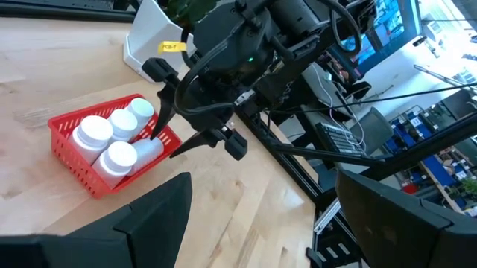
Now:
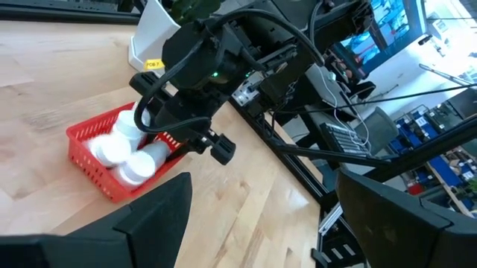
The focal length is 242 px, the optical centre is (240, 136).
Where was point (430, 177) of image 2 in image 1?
[424, 177]
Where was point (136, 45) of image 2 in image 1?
[131, 43]
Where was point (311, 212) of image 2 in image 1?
[306, 211]
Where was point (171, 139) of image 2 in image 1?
[166, 137]
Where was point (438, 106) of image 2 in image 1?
[432, 106]
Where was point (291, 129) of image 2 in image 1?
[286, 129]
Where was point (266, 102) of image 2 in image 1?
[262, 101]
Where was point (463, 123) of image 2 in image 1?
[456, 123]
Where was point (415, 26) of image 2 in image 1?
[410, 27]
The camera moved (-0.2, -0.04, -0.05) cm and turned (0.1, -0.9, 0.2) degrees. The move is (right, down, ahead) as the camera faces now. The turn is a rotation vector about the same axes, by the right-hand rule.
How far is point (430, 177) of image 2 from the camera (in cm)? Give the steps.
In image 1: (424, 177)
Lens distortion: small
Without the rotation = (424, 177) rotated by (-0.1, 0.9, -0.2) degrees = (430, 177)
Shift in x = 430 - 430 = 0 px, too small to triangulate
Estimated depth ~ 477.9 cm
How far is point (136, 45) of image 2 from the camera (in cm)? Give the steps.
In image 1: (131, 43)
Lens distortion: small
Without the rotation = (131, 43) rotated by (-0.1, 0.9, -0.2) degrees = (135, 44)
Shift in x = 135 - 136 = -1 px, too small to triangulate
Estimated depth ~ 50.1 cm
